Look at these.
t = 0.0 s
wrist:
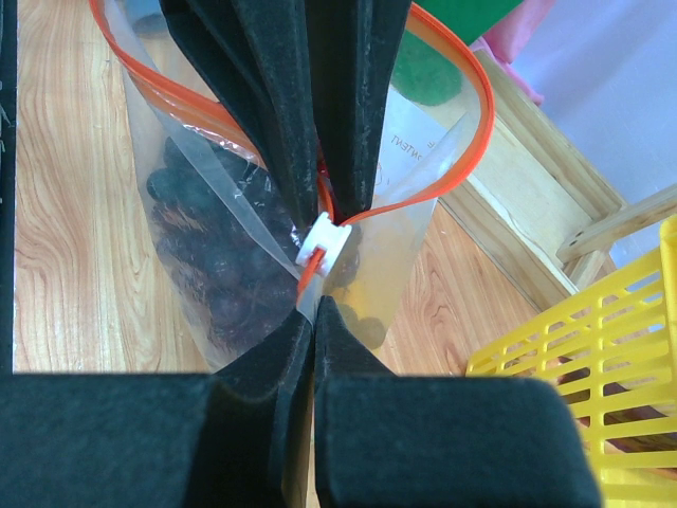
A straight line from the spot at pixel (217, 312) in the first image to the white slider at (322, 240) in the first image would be 9cm long.
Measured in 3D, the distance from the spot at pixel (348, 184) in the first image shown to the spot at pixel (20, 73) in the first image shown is 39cm.
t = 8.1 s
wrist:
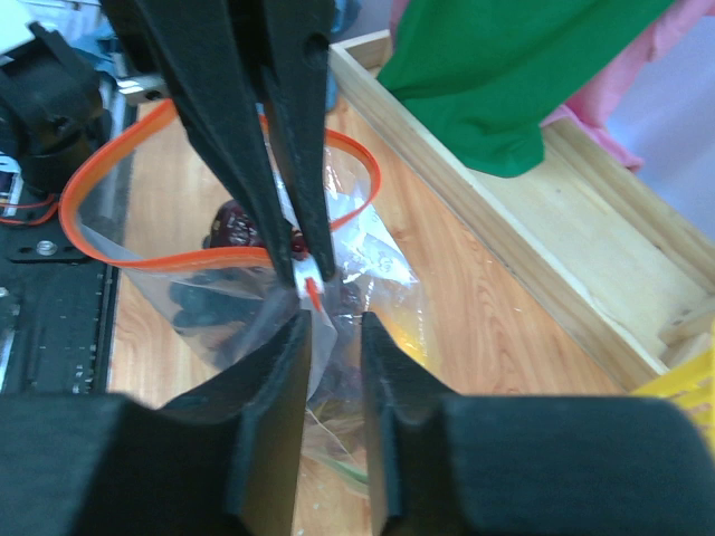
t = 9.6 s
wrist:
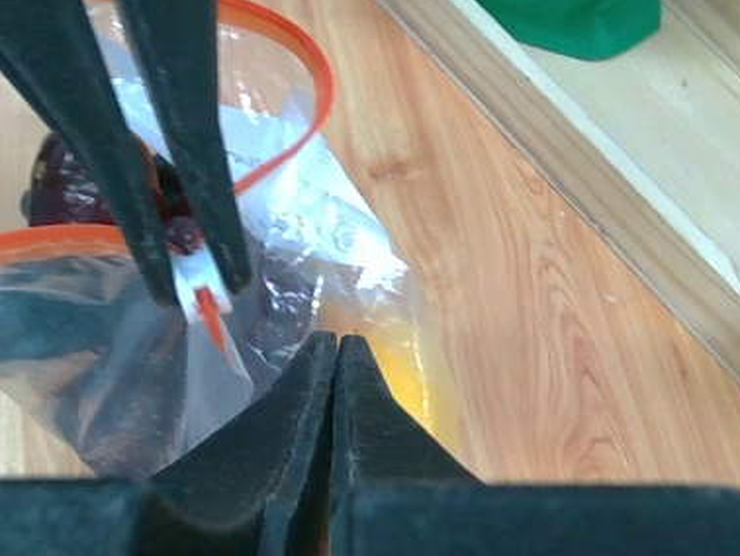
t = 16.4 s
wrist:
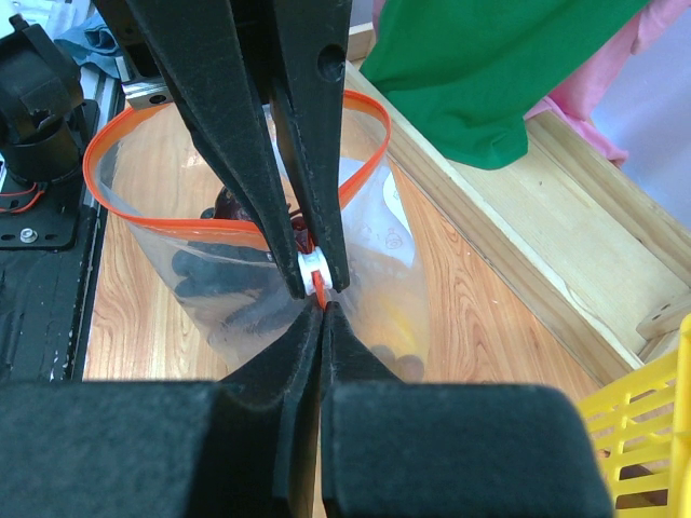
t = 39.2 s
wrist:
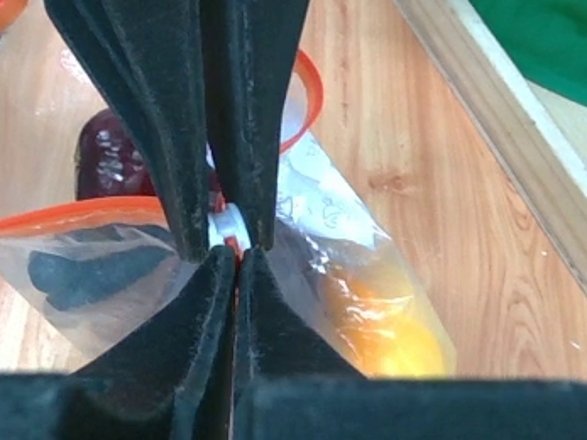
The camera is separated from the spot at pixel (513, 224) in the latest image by 47cm.
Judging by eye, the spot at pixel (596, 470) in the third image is 43cm from the camera.
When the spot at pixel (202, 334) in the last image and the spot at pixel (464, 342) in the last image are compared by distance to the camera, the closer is the spot at pixel (202, 334) in the last image.
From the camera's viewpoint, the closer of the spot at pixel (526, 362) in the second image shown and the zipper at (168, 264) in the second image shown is the zipper at (168, 264) in the second image shown.
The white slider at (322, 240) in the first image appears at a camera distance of 12cm.
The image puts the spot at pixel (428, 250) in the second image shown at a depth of 50cm.
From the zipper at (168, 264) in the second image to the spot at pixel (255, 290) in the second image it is 4cm.
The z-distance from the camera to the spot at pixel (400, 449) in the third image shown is 9cm.
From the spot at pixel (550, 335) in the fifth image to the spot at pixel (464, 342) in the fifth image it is 6cm.
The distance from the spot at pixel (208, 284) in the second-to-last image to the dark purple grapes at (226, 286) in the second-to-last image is 1cm.
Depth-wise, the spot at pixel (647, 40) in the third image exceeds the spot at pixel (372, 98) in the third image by 9cm.
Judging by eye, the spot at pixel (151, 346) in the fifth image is 9cm from the camera.
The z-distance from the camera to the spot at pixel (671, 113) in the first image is 54cm.
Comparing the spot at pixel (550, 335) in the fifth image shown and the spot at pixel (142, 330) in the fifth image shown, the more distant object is the spot at pixel (550, 335) in the fifth image shown.
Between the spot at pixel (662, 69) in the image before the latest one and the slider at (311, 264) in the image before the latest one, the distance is 70cm.
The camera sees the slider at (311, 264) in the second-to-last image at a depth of 14cm.
